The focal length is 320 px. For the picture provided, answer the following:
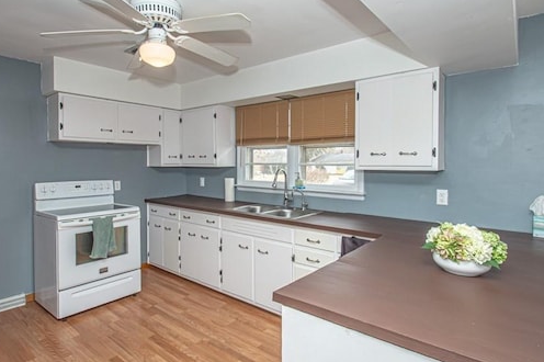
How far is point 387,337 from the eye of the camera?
0.97 metres

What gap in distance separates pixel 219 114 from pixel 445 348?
10.8 ft

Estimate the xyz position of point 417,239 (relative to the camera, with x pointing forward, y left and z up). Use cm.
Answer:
(205, -90, -36)

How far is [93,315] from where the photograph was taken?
287 centimetres

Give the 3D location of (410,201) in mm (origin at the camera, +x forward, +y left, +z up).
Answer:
(2688, -1134, -164)

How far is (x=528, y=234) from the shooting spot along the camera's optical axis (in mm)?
2189

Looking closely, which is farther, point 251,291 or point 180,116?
point 180,116

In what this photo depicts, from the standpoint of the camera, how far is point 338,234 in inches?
96.3

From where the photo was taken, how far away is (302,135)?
127 inches

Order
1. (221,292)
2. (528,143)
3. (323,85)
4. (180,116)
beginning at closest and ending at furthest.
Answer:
(528,143) → (323,85) → (221,292) → (180,116)

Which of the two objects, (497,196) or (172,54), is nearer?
(172,54)

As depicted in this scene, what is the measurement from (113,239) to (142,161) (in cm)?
131

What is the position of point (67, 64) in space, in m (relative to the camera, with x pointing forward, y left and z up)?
(3.00, 1.94, 1.11)

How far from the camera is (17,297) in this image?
9.99 ft

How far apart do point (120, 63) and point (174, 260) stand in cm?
219

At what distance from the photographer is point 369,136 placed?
2568 mm

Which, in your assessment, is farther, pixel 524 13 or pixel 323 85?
pixel 323 85

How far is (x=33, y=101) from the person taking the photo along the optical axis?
313 cm

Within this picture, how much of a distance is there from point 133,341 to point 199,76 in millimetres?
2658

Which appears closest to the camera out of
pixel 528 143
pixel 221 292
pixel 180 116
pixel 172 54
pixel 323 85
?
pixel 172 54

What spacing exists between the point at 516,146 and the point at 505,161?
0.39 ft

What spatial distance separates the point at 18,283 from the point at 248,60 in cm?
308

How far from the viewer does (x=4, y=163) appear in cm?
299
